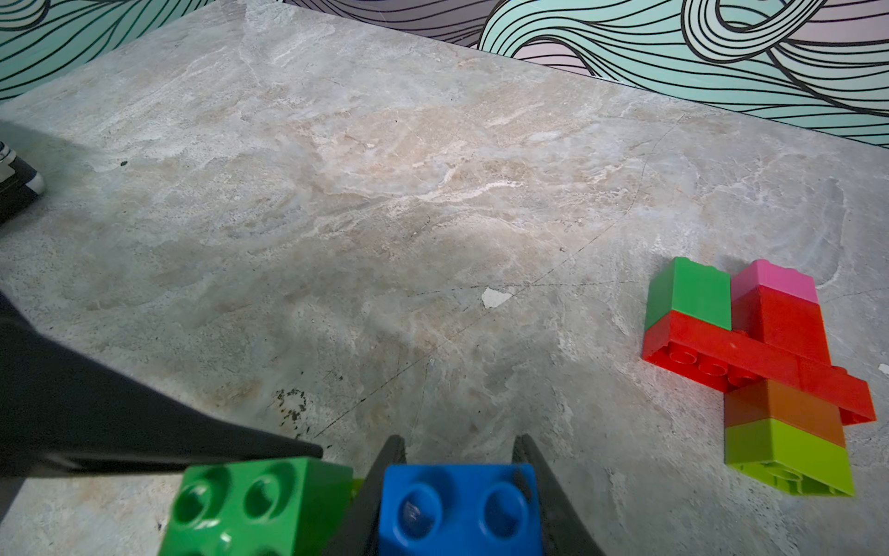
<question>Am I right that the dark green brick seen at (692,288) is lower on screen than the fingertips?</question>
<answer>No.</answer>
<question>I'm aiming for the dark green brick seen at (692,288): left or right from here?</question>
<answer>Should be right.</answer>
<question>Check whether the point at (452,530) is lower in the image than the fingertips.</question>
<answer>Yes.</answer>
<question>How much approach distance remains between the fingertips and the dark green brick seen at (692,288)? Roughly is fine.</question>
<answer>11 centimeters.</answer>
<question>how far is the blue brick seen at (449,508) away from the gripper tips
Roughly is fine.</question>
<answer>My estimate: 3 centimeters.</answer>
